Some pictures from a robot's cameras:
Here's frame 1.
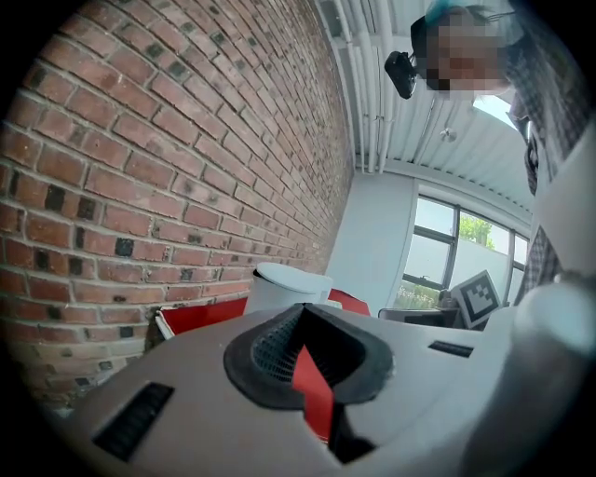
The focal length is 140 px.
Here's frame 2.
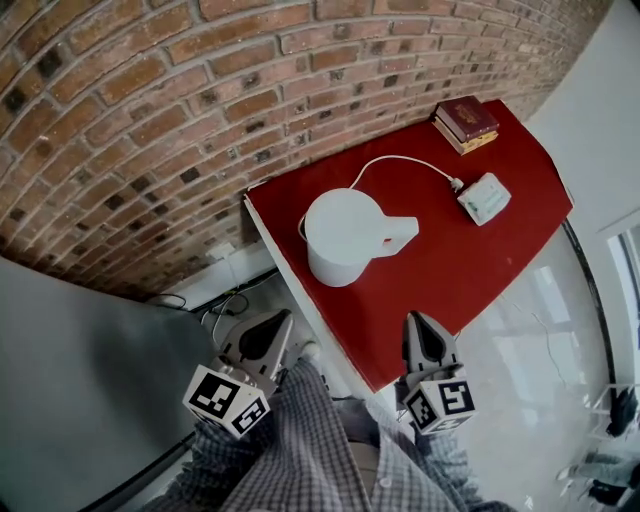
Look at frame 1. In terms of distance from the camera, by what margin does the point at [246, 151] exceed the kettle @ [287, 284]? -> The camera's distance to the point at [246, 151] is greater than its distance to the kettle @ [287, 284] by 19.9 cm.
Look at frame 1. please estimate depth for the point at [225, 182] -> The camera depth at the point at [225, 182] is 38.0 cm.
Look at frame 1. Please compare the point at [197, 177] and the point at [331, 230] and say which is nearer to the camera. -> Checking the point at [197, 177] against the point at [331, 230], the one with less depth is the point at [197, 177].
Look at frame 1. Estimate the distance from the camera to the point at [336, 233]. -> The photo places the point at [336, 233] at a depth of 208.8 cm.
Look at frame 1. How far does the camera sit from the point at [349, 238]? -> Along the camera's viewing axis, the point at [349, 238] is 213.0 cm out.
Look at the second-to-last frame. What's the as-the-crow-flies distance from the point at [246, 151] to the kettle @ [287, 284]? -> The point at [246, 151] and the kettle @ [287, 284] are 43.5 cm apart.
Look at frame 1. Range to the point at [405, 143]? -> Looking through the camera, the point at [405, 143] is about 155.7 cm away.
